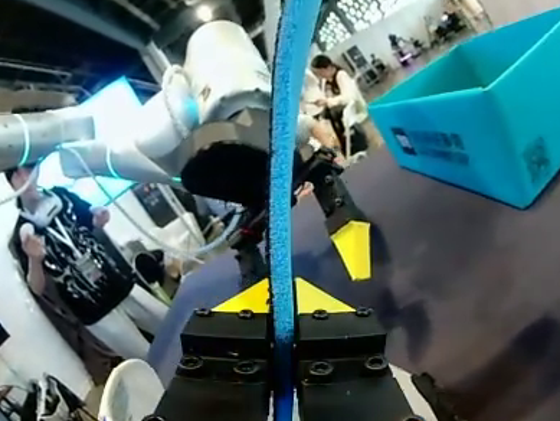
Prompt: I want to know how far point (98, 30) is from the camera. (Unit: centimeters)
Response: 412.3

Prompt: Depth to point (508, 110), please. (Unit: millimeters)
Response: 215

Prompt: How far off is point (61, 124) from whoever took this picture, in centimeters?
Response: 47.9

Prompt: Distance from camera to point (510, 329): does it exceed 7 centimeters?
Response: Yes

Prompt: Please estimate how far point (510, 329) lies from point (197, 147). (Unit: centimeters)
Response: 28.2

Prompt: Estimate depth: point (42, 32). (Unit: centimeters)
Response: 321.3

